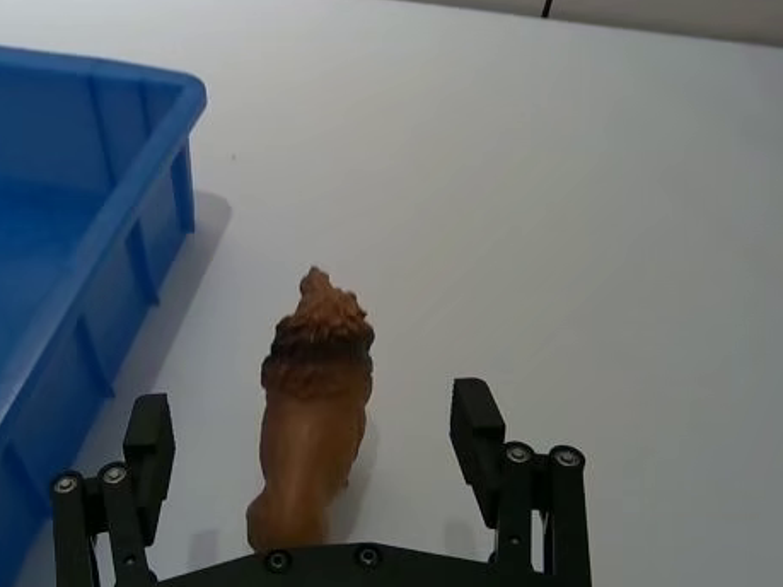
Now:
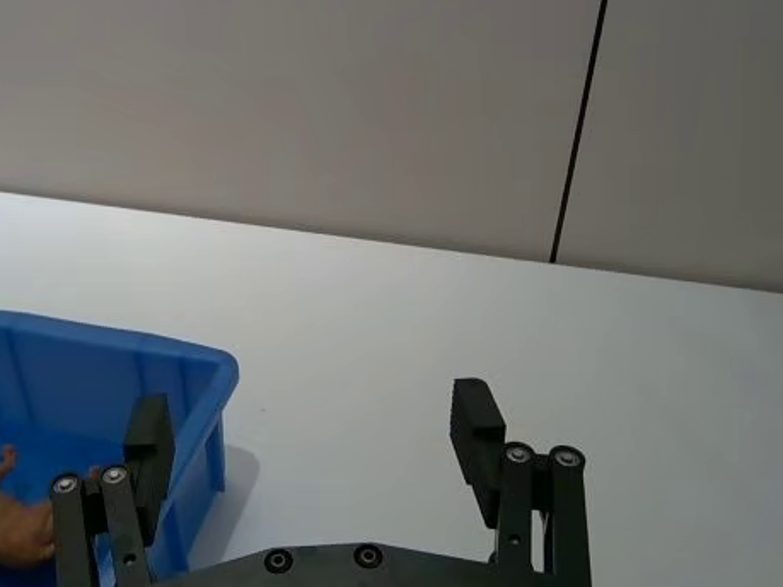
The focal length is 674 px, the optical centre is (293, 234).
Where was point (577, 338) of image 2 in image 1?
[569, 91]
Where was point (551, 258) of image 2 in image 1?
[544, 12]
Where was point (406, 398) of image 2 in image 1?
[388, 147]
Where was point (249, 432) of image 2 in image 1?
[221, 179]
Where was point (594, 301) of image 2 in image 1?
[588, 55]
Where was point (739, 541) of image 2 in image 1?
[721, 273]
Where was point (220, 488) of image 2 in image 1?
[190, 229]
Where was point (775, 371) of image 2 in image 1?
[770, 122]
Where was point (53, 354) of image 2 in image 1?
out of view
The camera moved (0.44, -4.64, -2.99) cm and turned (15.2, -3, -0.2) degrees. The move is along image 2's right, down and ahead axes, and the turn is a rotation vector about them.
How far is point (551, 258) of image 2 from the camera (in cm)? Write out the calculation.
In image 1: (544, 12)
Lens distortion: small
Corrected for the turn = (544, 12) rotated by (-15.2, 3, 0.2) degrees = (572, 197)
Shift in y = 197 - 258 = -61 px
Pixels from centre = 197 - 234 = -37 px
Depth = (focal length × move down - pixels from centre × move ahead) / shift = (674 × (-4.64) - (-37) × (-2.99)) / (-61) = (-3127.36 - 110.63) / (-61) = -3237.99 / (-61) = 53.1 cm
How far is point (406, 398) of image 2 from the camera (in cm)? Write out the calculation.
In image 1: (388, 147)
Lens distortion: small
Corrected for the turn = (388, 147) rotated by (-15.2, 3, 0.2) degrees = (425, 327)
Shift in y = 327 - 398 = -71 px
Pixels from centre = 327 - 234 = 93 px
Depth = (focal length × move down - pixels from centre × move ahead) / shift = (674 × (-4.64) - 93 × (-2.99)) / (-71) = (-3127.36 - (-278.07)) / (-71) = -2849.29 / (-71) = 40.1 cm
